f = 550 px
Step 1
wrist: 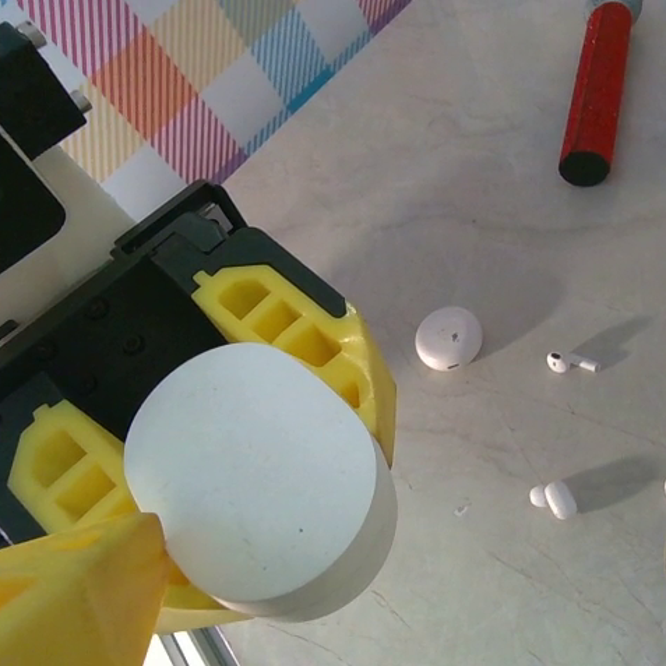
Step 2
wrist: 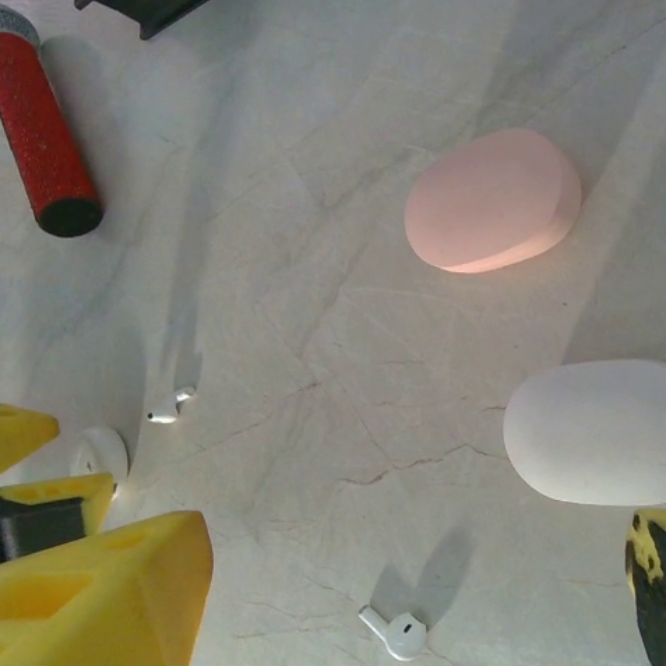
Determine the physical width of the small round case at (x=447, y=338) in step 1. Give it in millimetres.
approximately 48 mm
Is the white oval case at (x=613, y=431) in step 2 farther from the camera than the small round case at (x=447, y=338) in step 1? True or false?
false
